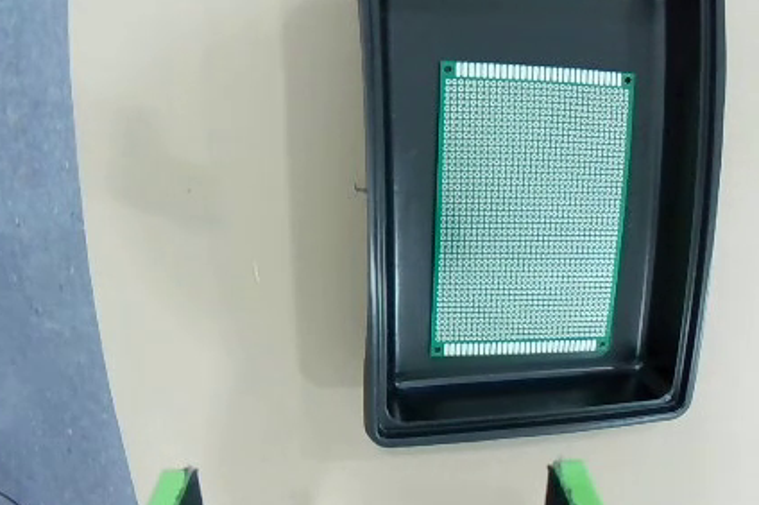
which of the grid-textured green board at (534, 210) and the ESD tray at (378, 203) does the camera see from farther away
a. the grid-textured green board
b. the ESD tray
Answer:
a.
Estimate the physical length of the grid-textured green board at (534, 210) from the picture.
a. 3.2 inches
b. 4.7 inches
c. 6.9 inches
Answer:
b.
